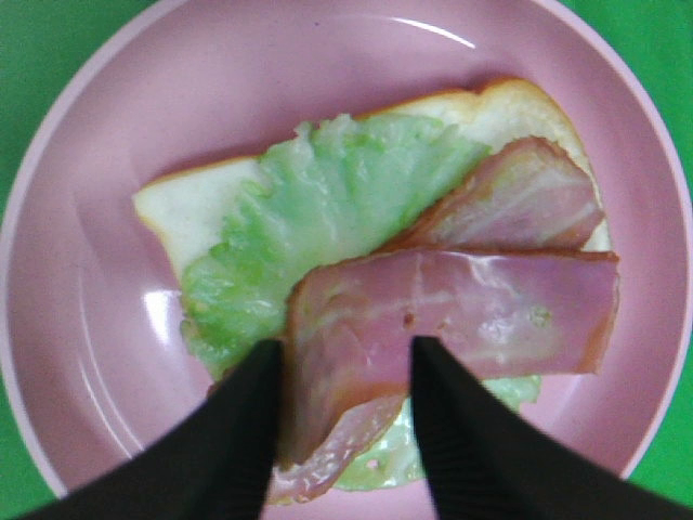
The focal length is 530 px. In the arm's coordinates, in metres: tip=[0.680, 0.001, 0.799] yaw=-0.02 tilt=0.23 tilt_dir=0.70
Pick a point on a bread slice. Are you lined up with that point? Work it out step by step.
Bread slice: pixel (184, 206)
Spot straight below the gripper: (328, 338)
Offset right in the image ~ -0.039 m
Offset up in the image ~ 0.031 m
Image right, in the arm's axes = (cos(yaw), sin(yaw)) = (cos(-0.02), sin(-0.02)) = (1.000, -0.020)
Image up, in the arm's axes = (-sin(yaw), cos(yaw)) = (0.020, 1.000)
Move = offset right * image right + offset up * image up = -0.039 * (1.000, -0.020) + 0.031 * (0.020, 1.000) = (-0.038, 0.032) m
Goal = tip + move = (0.680, 0.001) + (-0.038, 0.032) = (0.642, 0.033) m
Length of the move = sqrt((-0.038)**2 + 0.032**2) = 0.050 m
Lined up (within 0.02 m)? 0.050 >= 0.02, so no
